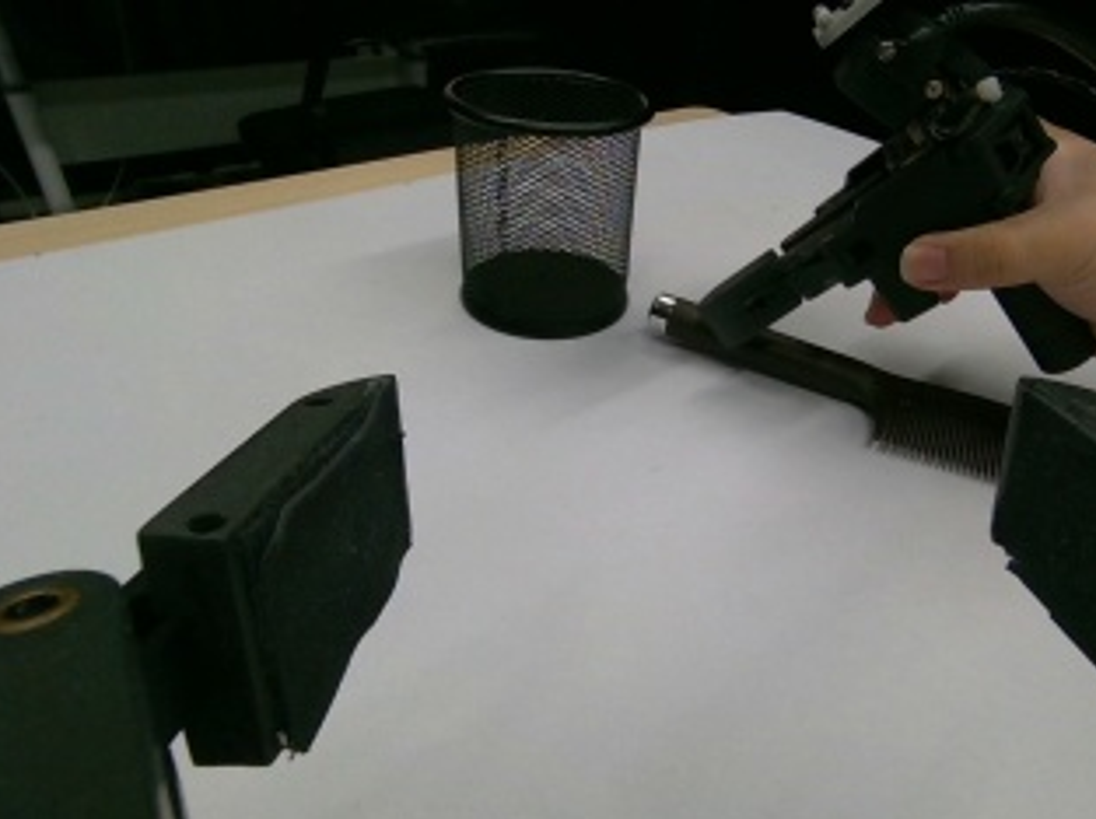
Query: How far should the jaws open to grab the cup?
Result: Roughly 75 mm
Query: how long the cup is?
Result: Roughly 128 mm
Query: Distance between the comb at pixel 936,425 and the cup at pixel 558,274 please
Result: Roughly 176 mm
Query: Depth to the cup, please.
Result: Roughly 337 mm
